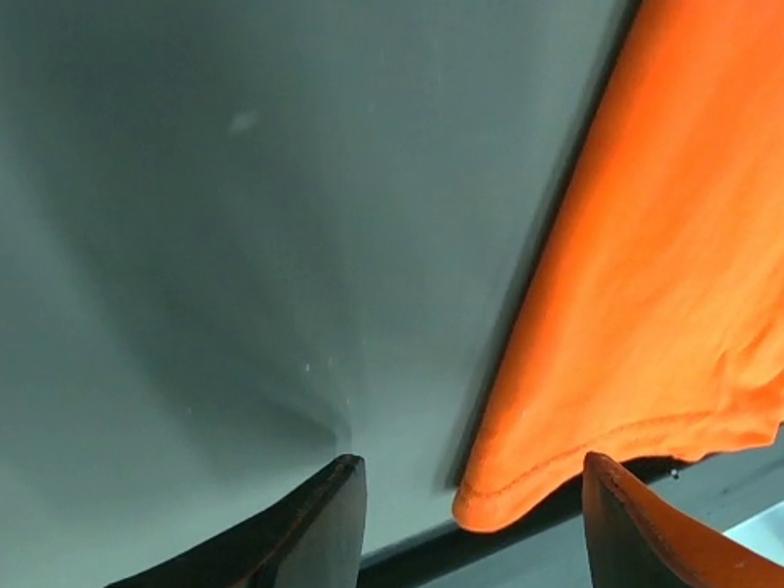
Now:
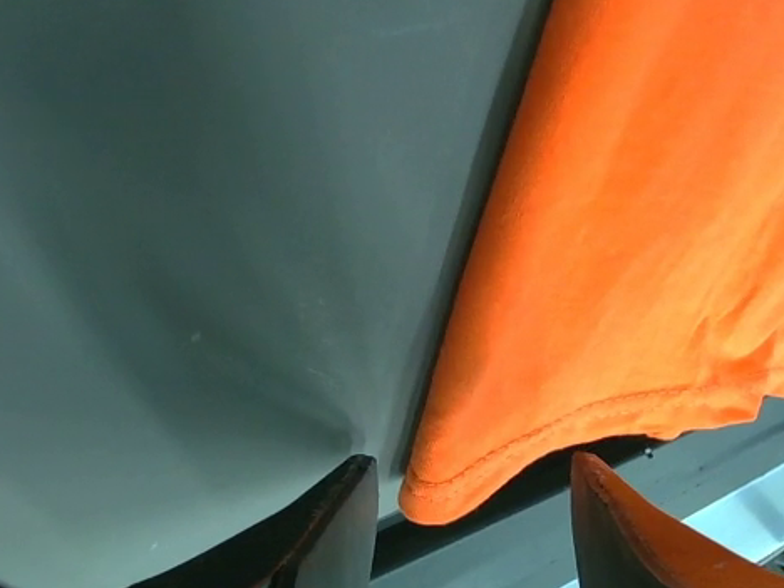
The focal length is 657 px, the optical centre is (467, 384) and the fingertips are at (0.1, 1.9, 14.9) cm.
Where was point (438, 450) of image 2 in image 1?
[489, 465]
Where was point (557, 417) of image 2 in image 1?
[592, 438]
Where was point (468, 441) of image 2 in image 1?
[515, 457]
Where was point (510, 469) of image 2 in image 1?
[550, 484]
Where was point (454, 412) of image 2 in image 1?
[505, 432]
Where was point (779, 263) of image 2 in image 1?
out of view
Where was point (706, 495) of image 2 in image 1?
[731, 516]
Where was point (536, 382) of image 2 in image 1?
[576, 406]
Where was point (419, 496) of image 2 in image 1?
[472, 506]
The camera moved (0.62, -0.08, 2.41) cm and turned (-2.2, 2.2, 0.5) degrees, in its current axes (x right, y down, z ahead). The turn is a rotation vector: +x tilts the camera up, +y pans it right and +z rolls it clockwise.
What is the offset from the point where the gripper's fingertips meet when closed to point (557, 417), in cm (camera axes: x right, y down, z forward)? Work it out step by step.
Same point in image 1: (592, 438)
Lens distortion: small
Without the rotation = (592, 438) rotated by (2.2, -2.2, -0.5) degrees = (566, 411)
Parallax in x = 566 − 557 = 9 px, too small to triangulate
Estimated depth ≈ 17.6 cm
Right of the camera = (x − centre x) × depth / focal length = (557 − 467) × 17.6 / 657 = 2.4 cm
Down from the camera = (y − centre y) × depth / focal length = (417 − 384) × 17.6 / 657 = 0.9 cm
From the fingertips = (right, down, depth) − fingertips = (2.4, 0.9, 17.6) − (0.1, 1.9, 14.9) = (2.3, -1.0, 2.7) cm
Would closing now pinch that exact spot? no
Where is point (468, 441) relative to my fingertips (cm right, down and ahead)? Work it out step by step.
Same point in image 1: (515, 457)
Lens distortion: small
Without the rotation = (515, 457) rotated by (2.2, -2.2, -0.5) degrees = (490, 431)
Parallax in x = 490 − 468 = 22 px
Pixels from centre = 490 − 467 = 23 px
Depth = (focal length × move right − pixels from centre × move ahead) / parallax = (657 × 0.62 − 23 × 2.41) / 22 = (407.34 − 55.43) / 22 = 351.91 / 22 = 16.0 cm
Right of the camera = (x − centre x) × depth / focal length = (468 − 467) × 16.0 / 657 = 0.0 cm
Down from the camera = (y − centre y) × depth / focal length = (441 − 384) × 16.0 / 657 = 1.4 cm
From the fingertips = (right, down, depth) − fingertips = (0.0, 1.4, 16.0) − (0.1, 1.9, 14.9) = (-0.1, -0.5, 1.1) cm
Would closing now pinch that exact spot? maybe
